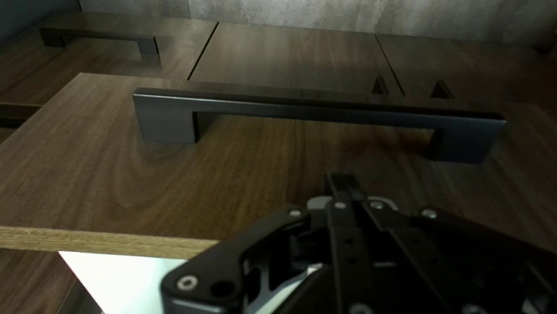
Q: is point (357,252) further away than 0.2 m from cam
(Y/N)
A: N
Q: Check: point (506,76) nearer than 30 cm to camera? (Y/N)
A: N
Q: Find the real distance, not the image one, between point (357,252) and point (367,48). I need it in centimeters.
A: 79.7 cm
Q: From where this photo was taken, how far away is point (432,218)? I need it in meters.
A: 0.116 m
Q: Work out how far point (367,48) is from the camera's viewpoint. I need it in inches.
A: 31.6 in
